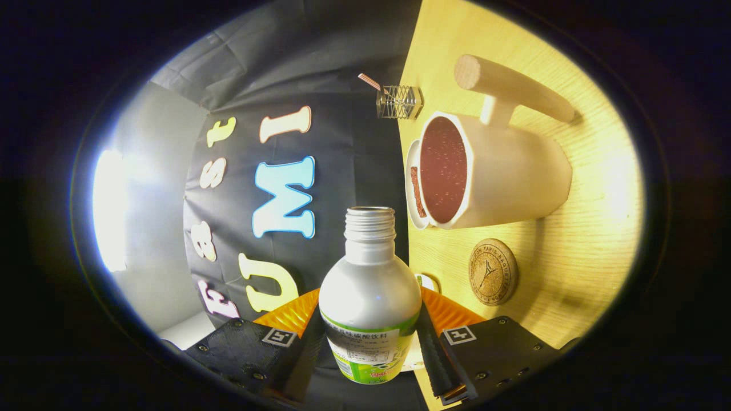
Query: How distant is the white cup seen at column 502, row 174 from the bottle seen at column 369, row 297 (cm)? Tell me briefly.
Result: My estimate is 10.4cm.
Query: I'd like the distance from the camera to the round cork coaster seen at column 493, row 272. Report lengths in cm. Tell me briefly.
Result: It's about 17.4cm away.
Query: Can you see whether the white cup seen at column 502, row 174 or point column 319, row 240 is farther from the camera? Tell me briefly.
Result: Point column 319, row 240 is further.
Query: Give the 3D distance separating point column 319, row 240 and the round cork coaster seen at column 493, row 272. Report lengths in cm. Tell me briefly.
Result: approx 57.4cm
